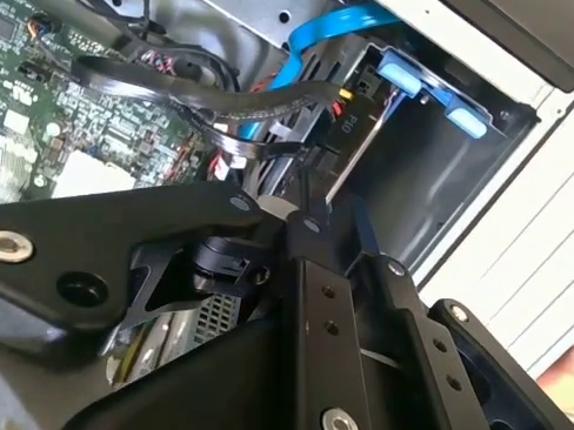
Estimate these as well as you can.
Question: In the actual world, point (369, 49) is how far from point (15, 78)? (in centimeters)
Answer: 24.1

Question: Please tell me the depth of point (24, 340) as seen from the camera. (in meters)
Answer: 0.067

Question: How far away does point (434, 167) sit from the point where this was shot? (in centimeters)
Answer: 22.8

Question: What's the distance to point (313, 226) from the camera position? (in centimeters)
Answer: 12.4

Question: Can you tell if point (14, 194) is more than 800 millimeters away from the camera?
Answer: no

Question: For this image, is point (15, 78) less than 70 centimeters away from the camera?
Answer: yes

